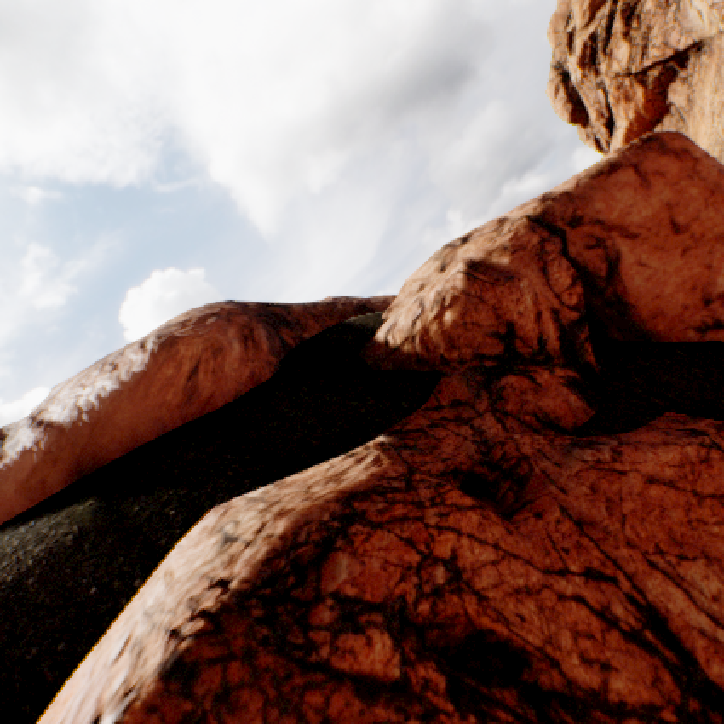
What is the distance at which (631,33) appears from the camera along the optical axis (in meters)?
33.8

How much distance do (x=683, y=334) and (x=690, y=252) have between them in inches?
45.3

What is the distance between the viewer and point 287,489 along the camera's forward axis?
434cm

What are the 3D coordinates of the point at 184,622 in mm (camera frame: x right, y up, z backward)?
(-978, -1451, -2913)

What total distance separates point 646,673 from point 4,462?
699 cm

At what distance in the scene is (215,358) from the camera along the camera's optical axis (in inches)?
282

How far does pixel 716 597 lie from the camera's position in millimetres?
3930

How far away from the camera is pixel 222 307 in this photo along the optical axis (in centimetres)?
971

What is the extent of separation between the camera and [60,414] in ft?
22.6

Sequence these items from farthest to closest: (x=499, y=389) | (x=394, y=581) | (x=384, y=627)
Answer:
1. (x=499, y=389)
2. (x=394, y=581)
3. (x=384, y=627)

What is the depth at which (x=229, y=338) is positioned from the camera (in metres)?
7.71

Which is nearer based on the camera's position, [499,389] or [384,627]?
[384,627]

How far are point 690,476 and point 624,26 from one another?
3805cm

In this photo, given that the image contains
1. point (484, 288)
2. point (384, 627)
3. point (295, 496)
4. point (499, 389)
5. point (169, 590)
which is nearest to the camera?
point (384, 627)

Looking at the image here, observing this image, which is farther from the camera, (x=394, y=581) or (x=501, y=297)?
(x=501, y=297)

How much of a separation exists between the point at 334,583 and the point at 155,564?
2.42 metres

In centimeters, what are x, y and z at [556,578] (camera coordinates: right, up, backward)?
(142, -159, -376)

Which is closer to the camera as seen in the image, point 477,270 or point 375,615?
point 375,615

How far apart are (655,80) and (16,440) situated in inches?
1500

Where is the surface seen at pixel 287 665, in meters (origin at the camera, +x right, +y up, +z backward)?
(-0.38, -1.56, -2.66)

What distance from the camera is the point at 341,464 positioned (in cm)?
463

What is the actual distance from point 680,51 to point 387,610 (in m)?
38.4

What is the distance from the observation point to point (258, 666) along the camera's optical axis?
2.64 m
